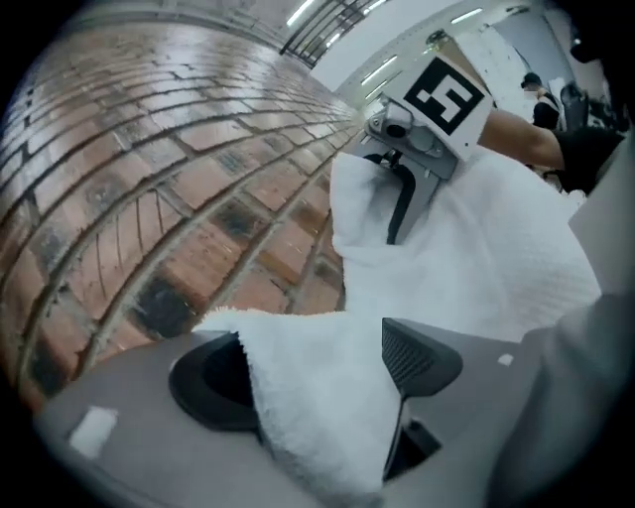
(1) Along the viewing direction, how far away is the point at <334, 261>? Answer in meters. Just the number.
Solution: 0.203
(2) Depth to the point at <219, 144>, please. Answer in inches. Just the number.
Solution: 5.8
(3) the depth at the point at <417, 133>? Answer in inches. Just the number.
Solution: 4.4
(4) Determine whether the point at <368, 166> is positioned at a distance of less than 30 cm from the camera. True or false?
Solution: True.
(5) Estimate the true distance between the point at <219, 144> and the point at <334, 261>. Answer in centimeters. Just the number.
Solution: 22.0
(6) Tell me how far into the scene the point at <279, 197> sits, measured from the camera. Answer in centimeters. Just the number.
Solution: 18.1
